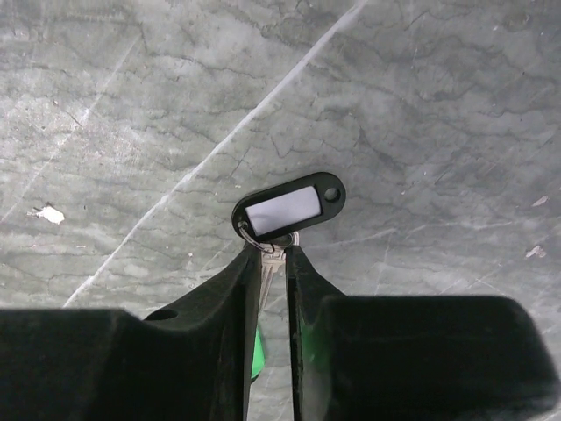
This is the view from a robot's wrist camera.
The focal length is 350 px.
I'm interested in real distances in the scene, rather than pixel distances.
Distance (pixel (21, 92), pixel (436, 211)) ... 16.8cm.
Distance (pixel (458, 287), pixel (307, 162)) ... 11.6cm.
Distance (pixel (3, 225), pixel (424, 360)) ... 16.1cm.
farther from viewpoint pixel (3, 225) vs pixel (458, 287) ... Pixel (458, 287).
distance camera to pixel (307, 162) ... 13.7cm.
depth separation pixel (21, 92) to pixel (436, 211) ... 4.7cm.
closest to lens, pixel (424, 360) or pixel (381, 206) ... Pixel (424, 360).
